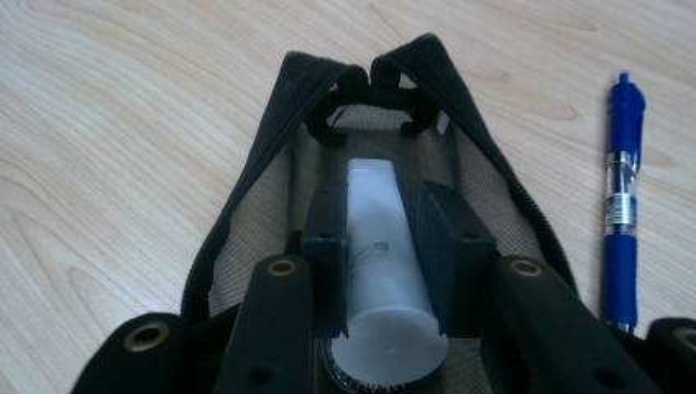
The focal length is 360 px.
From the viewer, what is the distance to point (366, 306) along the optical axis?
0.08 metres

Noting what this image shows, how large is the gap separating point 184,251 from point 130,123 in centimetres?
8.7

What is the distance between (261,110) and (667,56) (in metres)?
0.23

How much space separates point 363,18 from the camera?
22.4 cm

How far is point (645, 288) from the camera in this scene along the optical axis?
158 millimetres

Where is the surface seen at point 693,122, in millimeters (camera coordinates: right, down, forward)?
(181, -39, 186)

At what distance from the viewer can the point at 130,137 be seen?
20.1cm

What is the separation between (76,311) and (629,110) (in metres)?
0.29

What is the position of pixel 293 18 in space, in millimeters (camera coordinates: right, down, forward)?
(-35, -114, 227)

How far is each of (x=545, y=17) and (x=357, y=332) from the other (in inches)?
9.00

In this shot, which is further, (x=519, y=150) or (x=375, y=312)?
(x=519, y=150)

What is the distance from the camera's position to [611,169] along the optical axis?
172 mm

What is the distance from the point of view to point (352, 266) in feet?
0.31

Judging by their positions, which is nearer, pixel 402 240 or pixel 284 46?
pixel 402 240

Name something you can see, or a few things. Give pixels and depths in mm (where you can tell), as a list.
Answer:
- white tube (383, 263): 91 mm
- open black pouch (247, 197)

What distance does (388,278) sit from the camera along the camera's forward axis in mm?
87

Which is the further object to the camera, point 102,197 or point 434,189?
point 102,197

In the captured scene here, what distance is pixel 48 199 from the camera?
189mm
